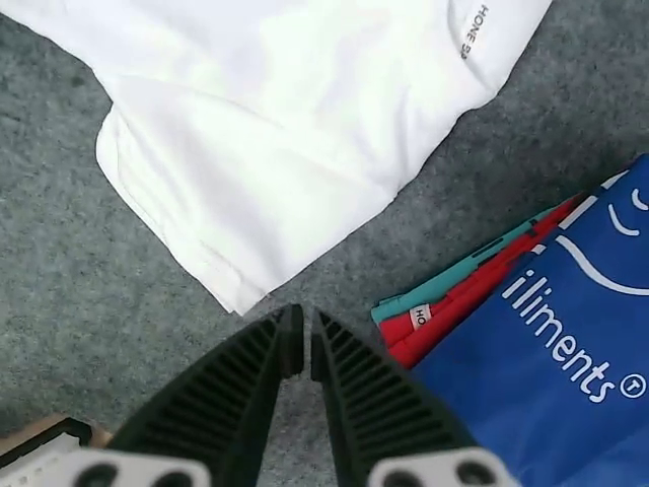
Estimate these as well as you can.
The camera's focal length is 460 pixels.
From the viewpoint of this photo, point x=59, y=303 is 24 cm away.
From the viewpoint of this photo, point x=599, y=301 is 21 cm away.
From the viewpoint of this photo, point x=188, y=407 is 9 cm away.
